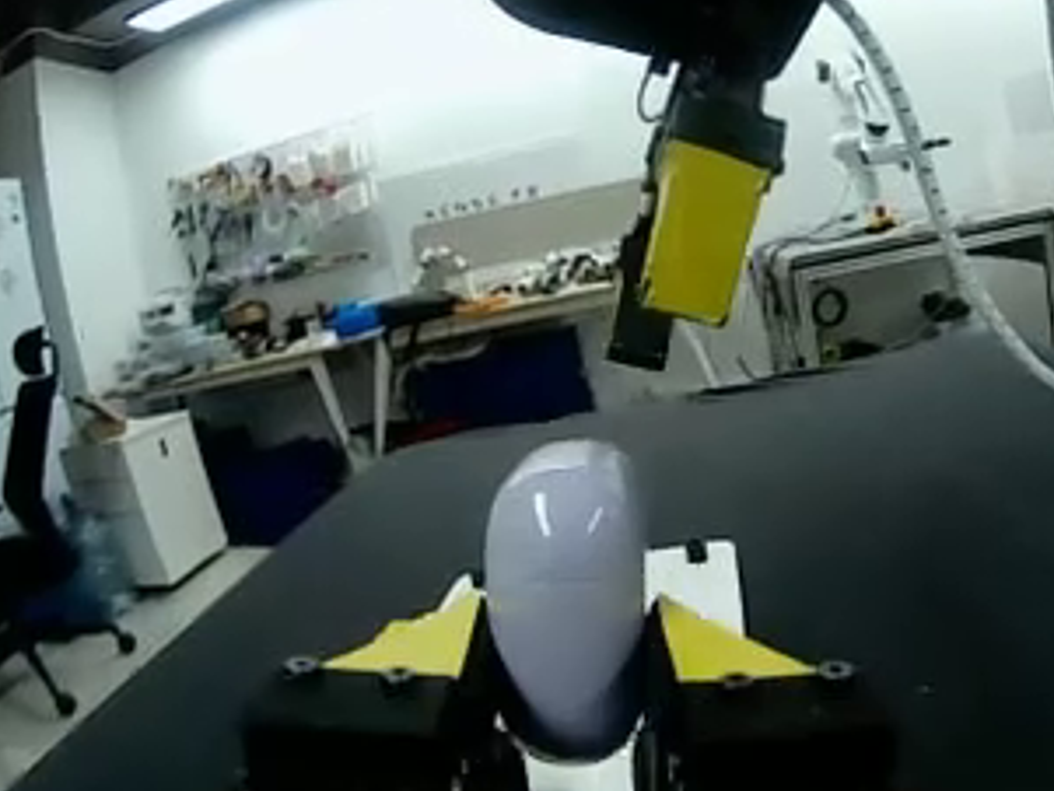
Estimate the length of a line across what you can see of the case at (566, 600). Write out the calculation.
Real span: about 2.3 cm
Edges: (484, 600), (649, 600)
Apparent span = 649 - 484 = 165 px
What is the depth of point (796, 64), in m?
2.893
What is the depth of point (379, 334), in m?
2.751
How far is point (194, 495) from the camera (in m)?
2.588
